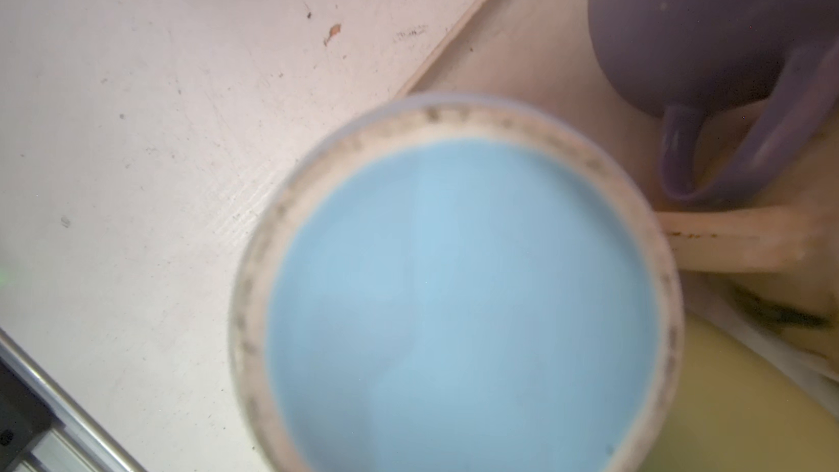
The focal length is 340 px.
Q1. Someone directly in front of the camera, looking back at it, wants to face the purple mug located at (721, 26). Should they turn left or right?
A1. left

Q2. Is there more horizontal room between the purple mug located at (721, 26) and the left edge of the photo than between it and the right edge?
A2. yes

